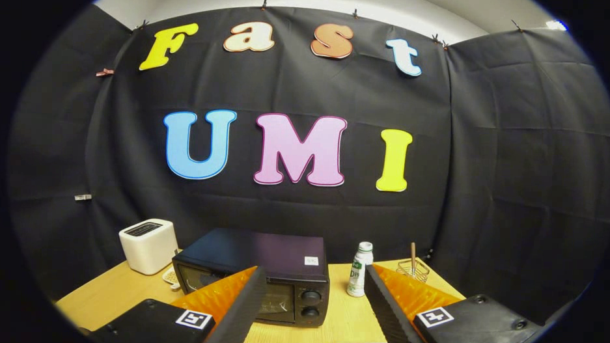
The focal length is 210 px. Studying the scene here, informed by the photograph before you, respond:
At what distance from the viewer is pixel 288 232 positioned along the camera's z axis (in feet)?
2.759

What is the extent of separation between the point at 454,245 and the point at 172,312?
3.957ft

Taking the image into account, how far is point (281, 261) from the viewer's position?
1.340 feet

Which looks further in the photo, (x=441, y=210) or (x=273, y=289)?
(x=441, y=210)

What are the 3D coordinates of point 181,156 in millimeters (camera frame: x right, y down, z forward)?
(-514, -75, 780)

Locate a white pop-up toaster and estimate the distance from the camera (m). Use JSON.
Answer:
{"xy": [148, 245], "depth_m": 0.499}

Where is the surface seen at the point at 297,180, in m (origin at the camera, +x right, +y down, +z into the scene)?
(-0.031, 0.041, 0.842)

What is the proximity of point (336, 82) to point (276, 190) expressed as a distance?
1.913ft

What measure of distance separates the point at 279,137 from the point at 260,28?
65.9 centimetres

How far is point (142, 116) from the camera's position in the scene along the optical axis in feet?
2.438

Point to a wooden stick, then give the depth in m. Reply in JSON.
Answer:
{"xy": [413, 251], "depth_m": 0.565}

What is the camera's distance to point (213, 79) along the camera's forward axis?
785 mm

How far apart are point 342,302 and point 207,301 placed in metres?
0.546

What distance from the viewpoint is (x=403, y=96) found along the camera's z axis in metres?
0.894

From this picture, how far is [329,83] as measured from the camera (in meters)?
0.847

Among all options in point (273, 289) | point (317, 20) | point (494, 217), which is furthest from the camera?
point (317, 20)

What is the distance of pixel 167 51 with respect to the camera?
29.16 inches

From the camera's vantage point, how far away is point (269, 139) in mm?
825

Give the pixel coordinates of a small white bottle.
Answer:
(360, 269)

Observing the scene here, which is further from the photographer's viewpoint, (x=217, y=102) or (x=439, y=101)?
(x=439, y=101)

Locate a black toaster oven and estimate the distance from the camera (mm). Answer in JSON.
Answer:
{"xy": [269, 252], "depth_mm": 450}
